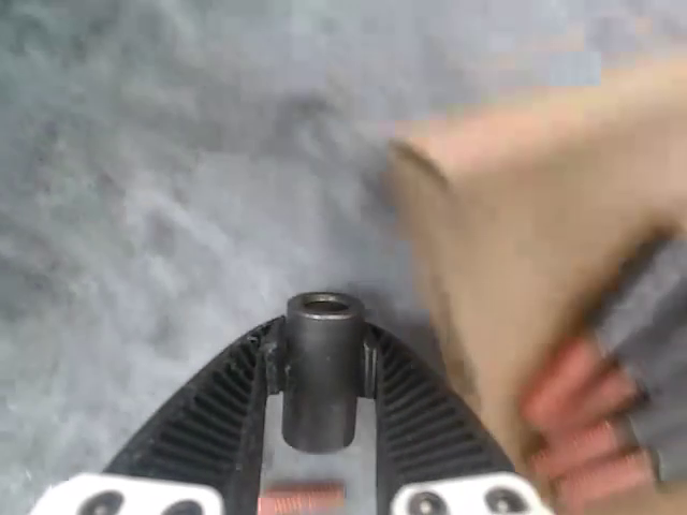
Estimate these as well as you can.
Input: Find the distance between pixel (50,142) and the camera.
Output: 114 mm
Input: Need the camera-distance difference: the box located at (514,259) minus the dark sleeve located at (320,377).
Output: 27 mm
Input: How much farther than pixel (327,449) is pixel (551,346) from the camera?
Output: 33 mm
